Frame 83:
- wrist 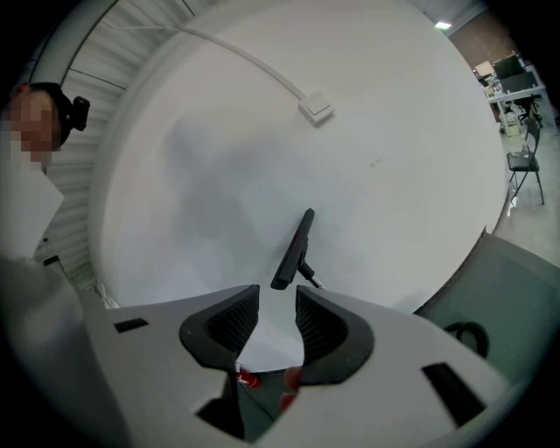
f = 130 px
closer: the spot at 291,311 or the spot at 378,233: spot at 378,233
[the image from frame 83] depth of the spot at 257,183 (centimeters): 44
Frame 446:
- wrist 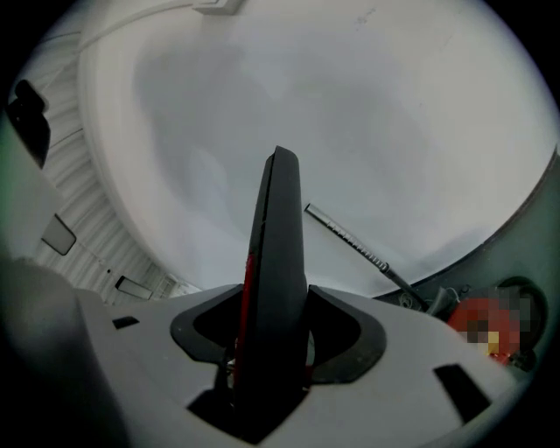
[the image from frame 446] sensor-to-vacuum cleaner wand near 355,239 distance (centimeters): 41
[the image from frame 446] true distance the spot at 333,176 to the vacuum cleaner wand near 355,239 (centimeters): 24
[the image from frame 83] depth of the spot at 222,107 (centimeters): 38
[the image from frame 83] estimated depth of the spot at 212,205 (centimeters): 47
